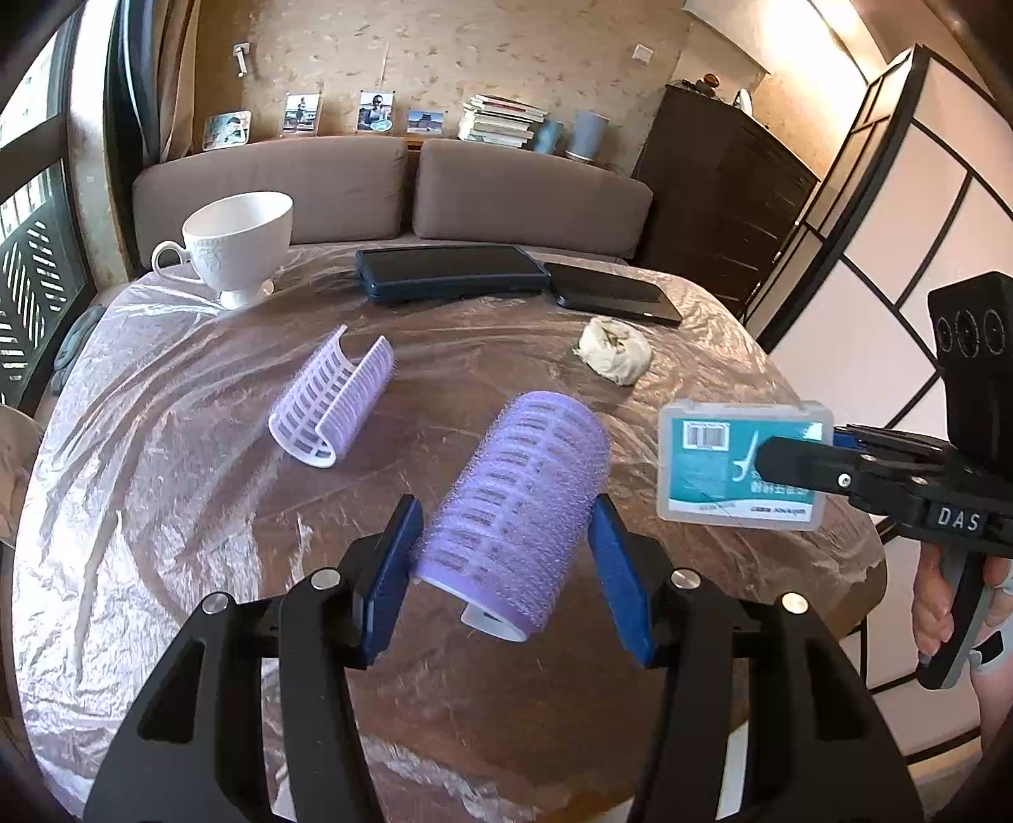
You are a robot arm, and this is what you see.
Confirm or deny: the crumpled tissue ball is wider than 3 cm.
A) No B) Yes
B) Yes

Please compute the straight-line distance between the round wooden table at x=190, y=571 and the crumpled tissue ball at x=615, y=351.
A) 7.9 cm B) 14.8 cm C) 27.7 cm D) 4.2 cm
C) 27.7 cm

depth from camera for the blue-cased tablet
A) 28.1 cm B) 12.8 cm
A) 28.1 cm

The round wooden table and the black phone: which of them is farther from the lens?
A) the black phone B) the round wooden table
A) the black phone

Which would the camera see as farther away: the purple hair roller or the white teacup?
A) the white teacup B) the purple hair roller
A) the white teacup

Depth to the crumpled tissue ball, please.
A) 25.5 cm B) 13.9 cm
A) 25.5 cm

